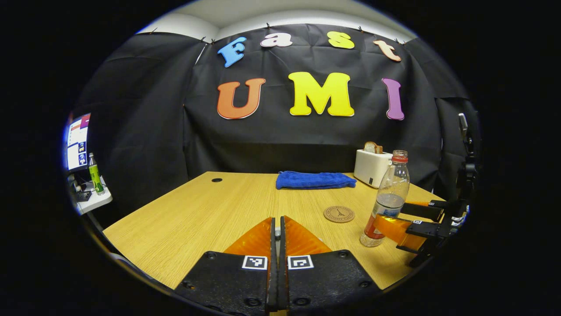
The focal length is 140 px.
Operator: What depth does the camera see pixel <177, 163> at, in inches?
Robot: About 27.6 inches.
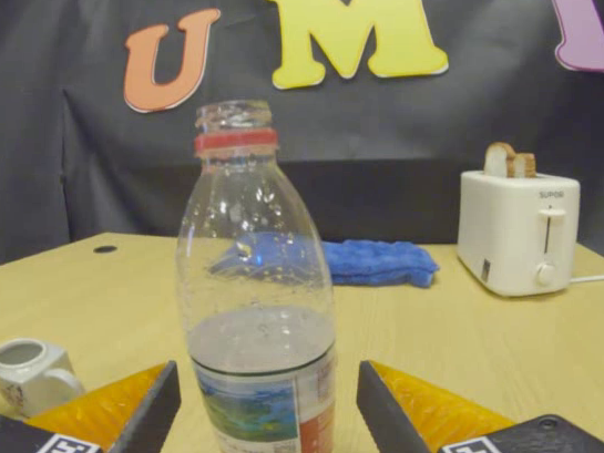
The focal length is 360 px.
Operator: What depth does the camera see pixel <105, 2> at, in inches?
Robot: About 34.6 inches.
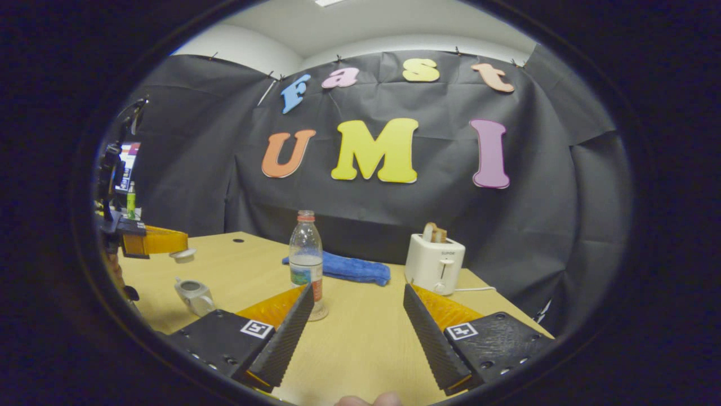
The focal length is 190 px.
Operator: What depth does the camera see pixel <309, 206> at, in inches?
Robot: About 30.4 inches.
